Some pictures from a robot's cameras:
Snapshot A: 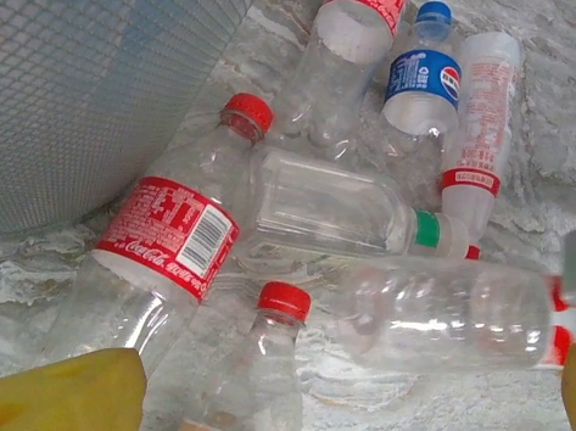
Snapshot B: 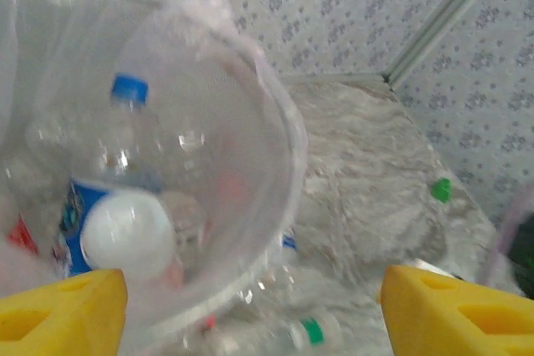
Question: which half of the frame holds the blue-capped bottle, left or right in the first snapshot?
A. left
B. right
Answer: B

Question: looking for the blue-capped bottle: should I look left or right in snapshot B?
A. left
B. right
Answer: A

